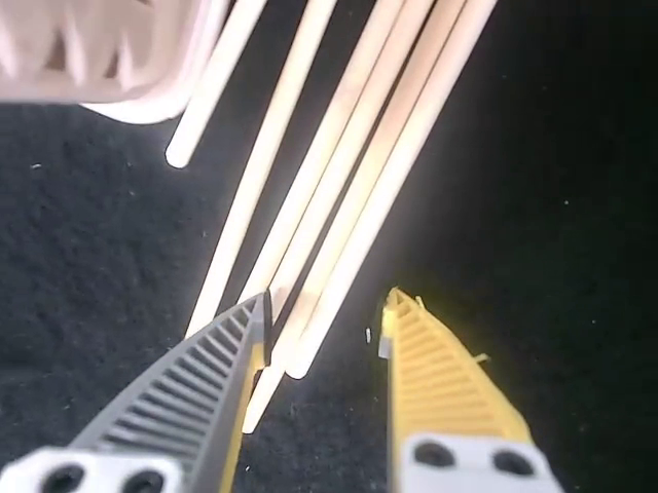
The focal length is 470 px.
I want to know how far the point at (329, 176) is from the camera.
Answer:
~12.2 centimetres.
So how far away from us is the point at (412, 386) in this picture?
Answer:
~9.4 centimetres.
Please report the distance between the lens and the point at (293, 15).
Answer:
~11.6 centimetres.
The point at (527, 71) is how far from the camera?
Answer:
~11.3 centimetres.
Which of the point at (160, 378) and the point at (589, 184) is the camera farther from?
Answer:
The point at (589, 184).
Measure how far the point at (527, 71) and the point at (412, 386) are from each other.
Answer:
~7.9 centimetres.
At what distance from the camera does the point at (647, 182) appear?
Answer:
~11.4 centimetres.
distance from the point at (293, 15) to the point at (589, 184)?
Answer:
~8.4 centimetres.
